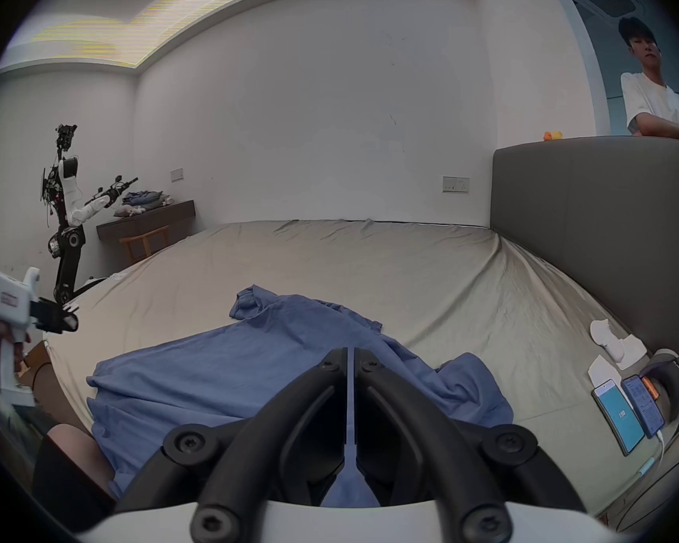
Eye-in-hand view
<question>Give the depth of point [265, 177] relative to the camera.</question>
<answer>About 139.5 centimetres.</answer>
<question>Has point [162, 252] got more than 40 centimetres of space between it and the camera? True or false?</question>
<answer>True.</answer>
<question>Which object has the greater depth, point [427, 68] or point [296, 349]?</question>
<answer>Point [427, 68].</answer>
